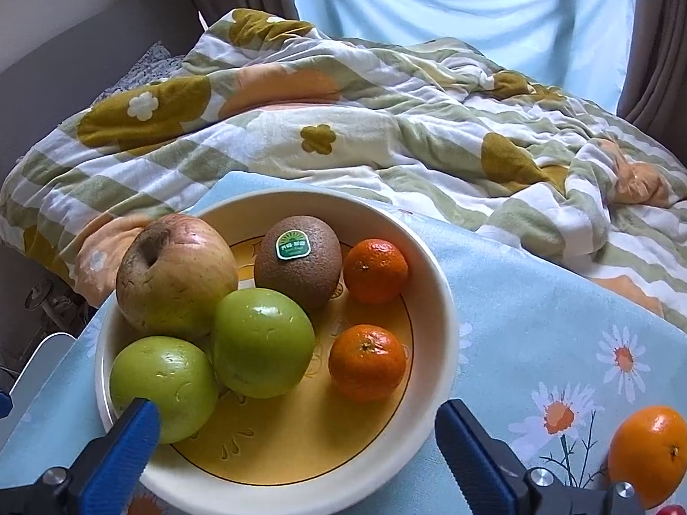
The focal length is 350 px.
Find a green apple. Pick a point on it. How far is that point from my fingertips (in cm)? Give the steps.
Where the fingertips would meet: pixel (297, 403), depth ≈ 12.9 cm
Green apple: pixel (264, 338), depth ≈ 14.5 cm
Ahead = object depth - fingertip depth = 14.5 - 12.9 = 1.6 cm
Right of the fingertips ≈ -1.4 cm
Down from the fingertips ≈ -2.4 cm
Straight-line distance = √(ahead² + right² + down²) = √(1.6² + (-1.4)² + (-2.4)²) = 3.2 cm
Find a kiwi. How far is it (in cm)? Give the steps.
Pixel: (307, 280)
Opposite edges: (262, 240), (338, 278)
Size in the image = √((338 - 262)² + (278 - 240)²) = 85 px
Actual size ≈ 4.7 cm
Depth = focal length · actual size / size in the image = 350 · 4.7 / 85 = 19.4 cm
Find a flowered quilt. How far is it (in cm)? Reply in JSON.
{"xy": [429, 129], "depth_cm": 53.2}
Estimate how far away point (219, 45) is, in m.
0.75
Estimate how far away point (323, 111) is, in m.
0.58
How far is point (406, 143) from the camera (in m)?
0.54
